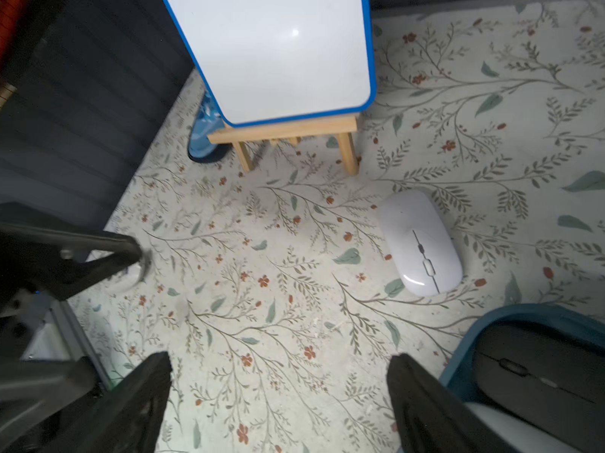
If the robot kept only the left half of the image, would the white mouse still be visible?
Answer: no
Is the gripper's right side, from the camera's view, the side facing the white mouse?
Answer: yes
